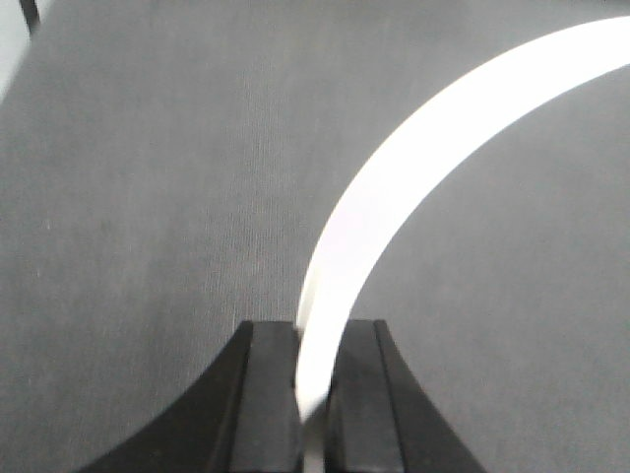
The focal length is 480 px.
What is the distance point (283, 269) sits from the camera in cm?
41.3

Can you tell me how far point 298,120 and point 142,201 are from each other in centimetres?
18.9

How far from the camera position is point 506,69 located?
0.289 ft

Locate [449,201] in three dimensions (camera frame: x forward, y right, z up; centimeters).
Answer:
(48.5, 14.5, 1.3)

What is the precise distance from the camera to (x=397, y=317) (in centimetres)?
40.0

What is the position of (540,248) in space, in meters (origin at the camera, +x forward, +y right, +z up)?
(0.466, 0.227, -0.033)

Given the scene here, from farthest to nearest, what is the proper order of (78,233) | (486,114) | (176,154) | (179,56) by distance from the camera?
(179,56) → (176,154) → (78,233) → (486,114)

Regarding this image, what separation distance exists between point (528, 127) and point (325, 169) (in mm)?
261

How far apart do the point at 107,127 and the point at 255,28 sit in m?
0.239

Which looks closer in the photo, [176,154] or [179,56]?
[176,154]

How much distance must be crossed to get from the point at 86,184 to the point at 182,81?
16.7 cm

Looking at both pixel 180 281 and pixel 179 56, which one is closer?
pixel 180 281

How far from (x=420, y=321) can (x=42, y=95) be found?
428 millimetres

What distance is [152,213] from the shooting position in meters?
0.428

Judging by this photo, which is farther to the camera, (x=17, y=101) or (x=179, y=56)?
(x=179, y=56)

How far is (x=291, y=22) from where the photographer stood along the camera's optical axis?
24.87 inches

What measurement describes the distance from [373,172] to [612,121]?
2.100 feet

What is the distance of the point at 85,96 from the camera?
1.651ft

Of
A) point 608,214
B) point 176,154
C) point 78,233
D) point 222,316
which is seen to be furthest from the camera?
point 608,214

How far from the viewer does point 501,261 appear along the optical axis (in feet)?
1.476

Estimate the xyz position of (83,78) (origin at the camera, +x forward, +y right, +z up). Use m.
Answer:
(0.519, -0.234, 0.144)

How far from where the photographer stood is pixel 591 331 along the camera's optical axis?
420 millimetres

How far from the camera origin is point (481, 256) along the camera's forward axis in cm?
45.0
